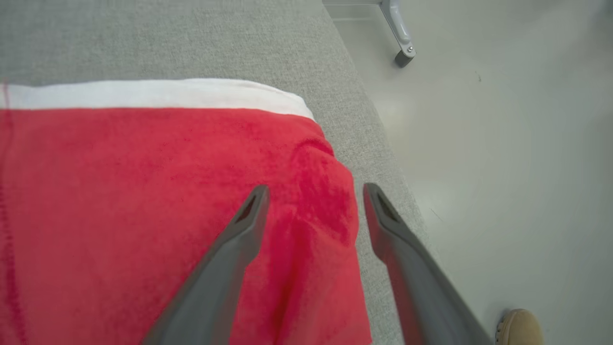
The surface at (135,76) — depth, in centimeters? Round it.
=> Roughly 15 centimeters.
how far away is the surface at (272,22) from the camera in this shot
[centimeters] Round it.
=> The depth is 20 centimeters.
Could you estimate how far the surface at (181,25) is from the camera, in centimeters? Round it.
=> Close to 17 centimeters.
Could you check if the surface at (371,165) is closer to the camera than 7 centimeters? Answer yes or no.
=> No
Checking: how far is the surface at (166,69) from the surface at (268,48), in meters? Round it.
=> Around 0.08 meters, point to point.
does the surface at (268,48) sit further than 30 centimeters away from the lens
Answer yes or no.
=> No
